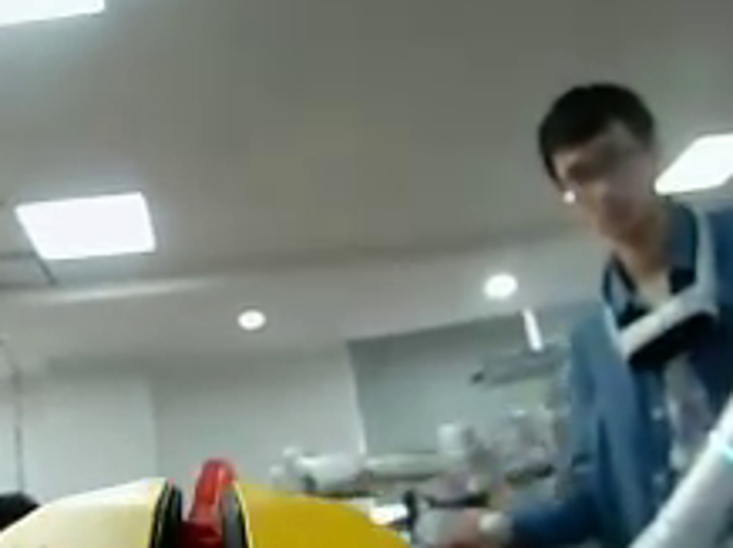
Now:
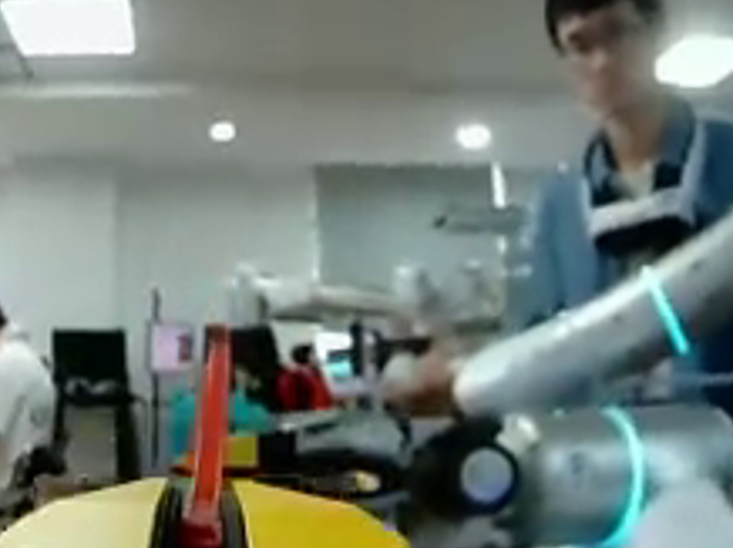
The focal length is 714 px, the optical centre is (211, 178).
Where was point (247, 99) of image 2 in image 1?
[270, 283]
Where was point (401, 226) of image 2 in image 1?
[441, 389]
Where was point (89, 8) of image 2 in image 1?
[105, 208]
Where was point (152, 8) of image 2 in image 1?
[167, 202]
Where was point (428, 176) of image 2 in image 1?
[461, 335]
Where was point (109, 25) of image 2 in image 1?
[127, 224]
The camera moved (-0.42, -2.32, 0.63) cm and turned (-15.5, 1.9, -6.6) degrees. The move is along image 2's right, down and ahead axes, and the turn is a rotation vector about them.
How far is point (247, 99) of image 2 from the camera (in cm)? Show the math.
Match in image 1: (270, 283)
Lens distortion: small
Corrected for the turn = (270, 283) rotated by (15.5, -1.9, 6.6) degrees = (245, 94)
Parallax in y = 94 − 99 = -5 px, too small to triangulate
Depth by eye ≈ 415.1 cm
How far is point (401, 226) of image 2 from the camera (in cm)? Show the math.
Match in image 1: (441, 389)
Lens distortion: too large to triangulate
Depth by eye ≈ 545.3 cm
